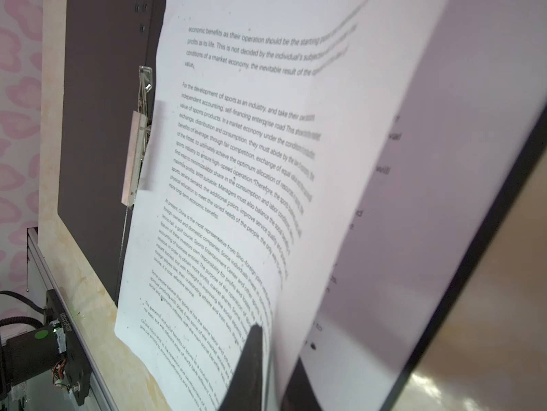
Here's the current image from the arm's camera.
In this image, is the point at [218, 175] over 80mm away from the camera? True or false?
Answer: True.
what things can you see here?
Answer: i can see printed paper, a dark clipboard with a metal clip, dark gripper tips, a pink patterned surface and a black device with cables.
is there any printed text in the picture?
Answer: yes, there are paragraphs of printed text.
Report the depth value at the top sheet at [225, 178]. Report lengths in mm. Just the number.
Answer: 145
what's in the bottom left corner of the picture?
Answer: it's a black device with cables coming off it.
